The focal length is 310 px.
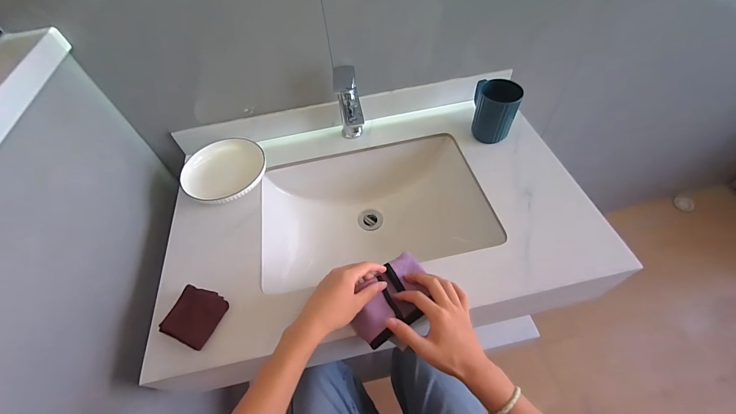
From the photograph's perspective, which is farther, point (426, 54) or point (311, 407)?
point (426, 54)

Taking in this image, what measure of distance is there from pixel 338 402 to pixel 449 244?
0.411 metres

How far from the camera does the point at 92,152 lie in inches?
21.12

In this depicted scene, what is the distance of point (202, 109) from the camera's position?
754 millimetres

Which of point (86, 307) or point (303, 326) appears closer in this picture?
point (303, 326)

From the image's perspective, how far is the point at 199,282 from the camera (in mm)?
525

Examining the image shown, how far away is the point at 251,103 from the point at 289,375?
66.7cm

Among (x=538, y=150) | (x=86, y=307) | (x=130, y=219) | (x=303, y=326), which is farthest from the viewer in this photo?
(x=538, y=150)

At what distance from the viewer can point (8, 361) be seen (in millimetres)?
381

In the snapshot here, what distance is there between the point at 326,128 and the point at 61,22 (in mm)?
487

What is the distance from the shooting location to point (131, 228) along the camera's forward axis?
23.54 inches

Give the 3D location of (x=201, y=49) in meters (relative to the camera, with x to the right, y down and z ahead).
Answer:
(-0.377, -0.356, 0.706)

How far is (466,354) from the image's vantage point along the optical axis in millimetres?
408

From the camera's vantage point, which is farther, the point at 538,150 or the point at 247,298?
the point at 538,150

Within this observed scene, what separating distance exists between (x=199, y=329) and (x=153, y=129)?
470 mm

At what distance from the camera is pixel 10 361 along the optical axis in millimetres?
383

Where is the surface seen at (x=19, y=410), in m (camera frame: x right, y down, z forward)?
(-0.434, 0.254, 0.388)

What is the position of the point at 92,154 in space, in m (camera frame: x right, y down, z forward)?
(-0.473, -0.090, 0.535)

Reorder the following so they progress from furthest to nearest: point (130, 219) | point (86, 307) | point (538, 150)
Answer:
1. point (538, 150)
2. point (130, 219)
3. point (86, 307)

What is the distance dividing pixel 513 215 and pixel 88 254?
72.9 cm

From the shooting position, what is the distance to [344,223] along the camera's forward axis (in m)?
0.756

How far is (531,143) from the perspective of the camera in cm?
67.4

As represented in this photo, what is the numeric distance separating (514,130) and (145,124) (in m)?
0.815
